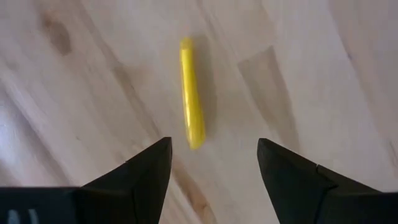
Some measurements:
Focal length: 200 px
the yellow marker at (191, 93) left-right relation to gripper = Left.
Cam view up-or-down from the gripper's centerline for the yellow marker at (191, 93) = Up.
